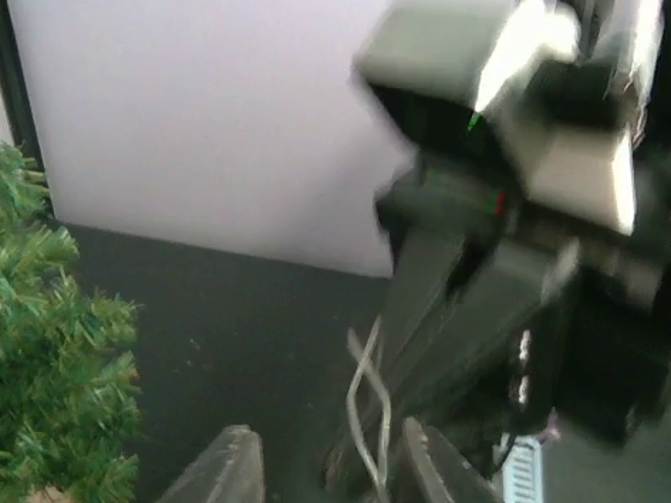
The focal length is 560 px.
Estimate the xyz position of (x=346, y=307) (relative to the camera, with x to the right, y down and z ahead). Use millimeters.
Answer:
(15, 82, 814)

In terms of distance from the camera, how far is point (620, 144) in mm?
128

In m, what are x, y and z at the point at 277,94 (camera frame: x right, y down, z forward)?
(-0.086, -0.235, 0.839)

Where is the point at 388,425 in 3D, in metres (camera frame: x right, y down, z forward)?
(0.013, 0.044, 0.139)

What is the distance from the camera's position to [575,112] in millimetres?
123

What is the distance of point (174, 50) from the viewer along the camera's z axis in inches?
32.94

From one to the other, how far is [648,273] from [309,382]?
575mm

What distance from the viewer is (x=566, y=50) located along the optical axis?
0.397 ft

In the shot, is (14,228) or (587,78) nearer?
(587,78)

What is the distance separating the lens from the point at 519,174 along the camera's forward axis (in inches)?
5.63

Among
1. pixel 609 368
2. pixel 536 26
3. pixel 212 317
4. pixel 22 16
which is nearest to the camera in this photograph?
pixel 536 26

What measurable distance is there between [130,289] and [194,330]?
13.9cm

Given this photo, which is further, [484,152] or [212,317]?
[212,317]

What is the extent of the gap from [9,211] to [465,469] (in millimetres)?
332

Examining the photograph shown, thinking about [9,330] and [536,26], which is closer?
[536,26]

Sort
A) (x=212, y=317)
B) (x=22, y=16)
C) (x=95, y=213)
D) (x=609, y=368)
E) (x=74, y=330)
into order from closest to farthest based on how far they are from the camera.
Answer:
1. (x=609, y=368)
2. (x=74, y=330)
3. (x=212, y=317)
4. (x=22, y=16)
5. (x=95, y=213)

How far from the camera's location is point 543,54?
0.388 feet

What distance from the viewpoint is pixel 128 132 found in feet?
3.033

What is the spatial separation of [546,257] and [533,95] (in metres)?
0.044

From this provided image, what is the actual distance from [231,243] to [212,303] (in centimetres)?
21.7

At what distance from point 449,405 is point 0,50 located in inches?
38.18

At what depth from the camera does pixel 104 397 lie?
13.64 inches

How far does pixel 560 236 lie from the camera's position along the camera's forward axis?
0.158m
